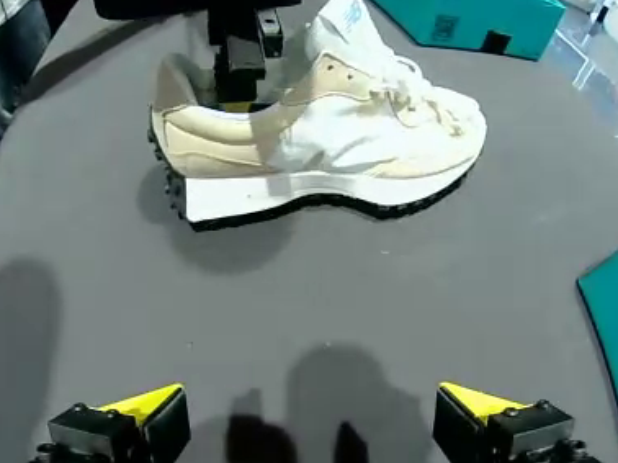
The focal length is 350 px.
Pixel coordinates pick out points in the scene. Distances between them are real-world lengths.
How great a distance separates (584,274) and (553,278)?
55 mm

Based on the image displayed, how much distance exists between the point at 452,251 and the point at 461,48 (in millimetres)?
398

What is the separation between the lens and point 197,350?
224mm

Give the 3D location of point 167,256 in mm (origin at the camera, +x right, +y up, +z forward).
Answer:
(-113, -18, 260)

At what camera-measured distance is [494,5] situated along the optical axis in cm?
40.4

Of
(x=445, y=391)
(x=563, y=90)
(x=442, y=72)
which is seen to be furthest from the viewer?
(x=563, y=90)

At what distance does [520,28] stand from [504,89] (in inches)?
6.31

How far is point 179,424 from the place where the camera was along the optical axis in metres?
0.09

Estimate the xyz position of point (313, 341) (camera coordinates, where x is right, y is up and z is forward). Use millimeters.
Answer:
(3, -76, 234)

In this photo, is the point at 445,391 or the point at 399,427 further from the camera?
the point at 399,427

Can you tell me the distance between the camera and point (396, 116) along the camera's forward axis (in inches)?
9.41

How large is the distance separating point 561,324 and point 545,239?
90 millimetres

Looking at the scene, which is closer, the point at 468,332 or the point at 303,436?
the point at 303,436

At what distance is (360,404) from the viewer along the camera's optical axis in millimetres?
213

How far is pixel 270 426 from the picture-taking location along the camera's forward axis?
20.1cm

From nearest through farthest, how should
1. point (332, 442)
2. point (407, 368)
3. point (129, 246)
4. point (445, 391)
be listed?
point (445, 391) → point (332, 442) → point (407, 368) → point (129, 246)

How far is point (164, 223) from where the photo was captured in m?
0.27

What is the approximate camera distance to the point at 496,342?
0.786 feet

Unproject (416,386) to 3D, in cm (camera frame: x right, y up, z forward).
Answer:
(7.7, -10.9, 22.1)

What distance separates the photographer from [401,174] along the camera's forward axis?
0.851 ft

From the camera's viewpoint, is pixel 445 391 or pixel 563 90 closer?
pixel 445 391

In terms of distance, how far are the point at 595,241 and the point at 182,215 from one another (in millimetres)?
442

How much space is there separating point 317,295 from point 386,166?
0.360 ft
